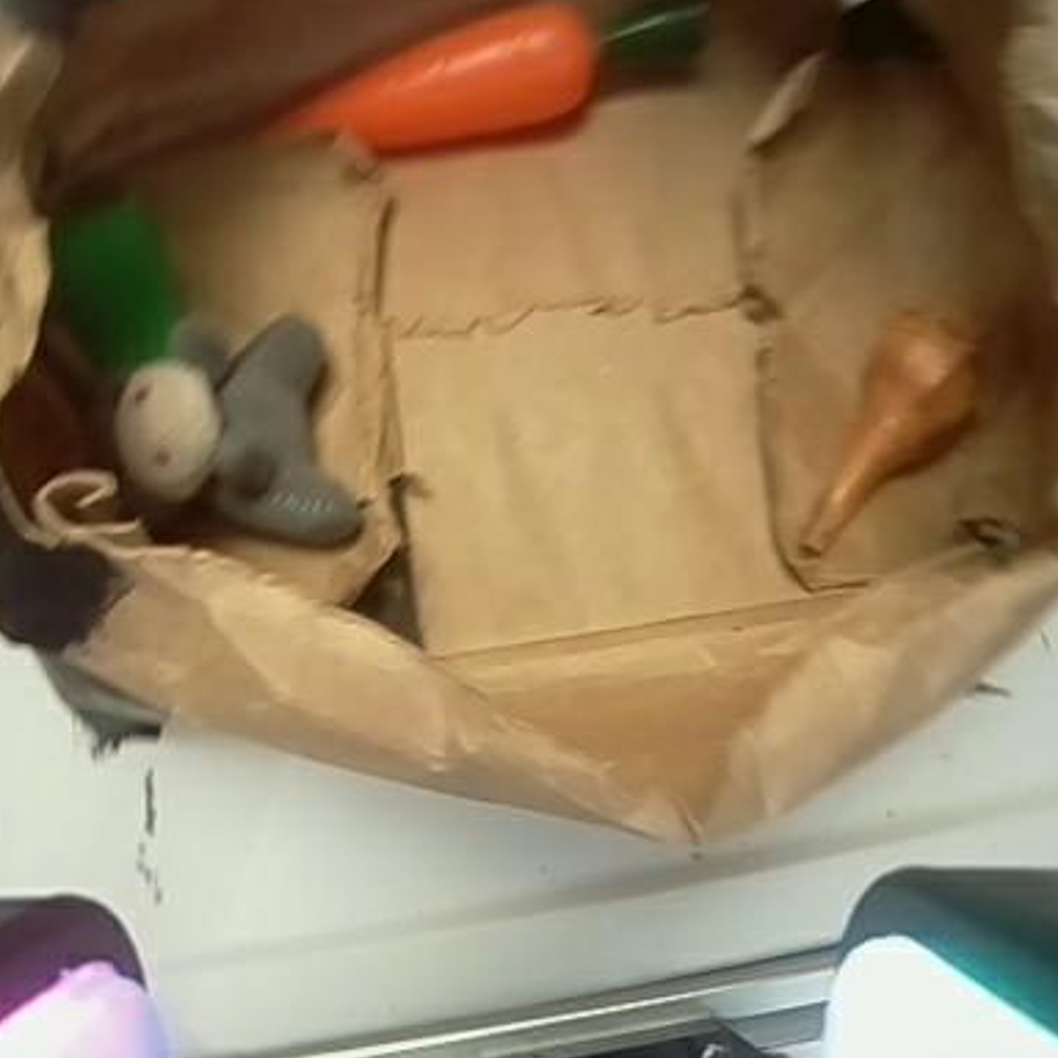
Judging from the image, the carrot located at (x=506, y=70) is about 9.1 centimeters long.
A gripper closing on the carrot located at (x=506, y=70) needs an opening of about 2.7 centimeters.
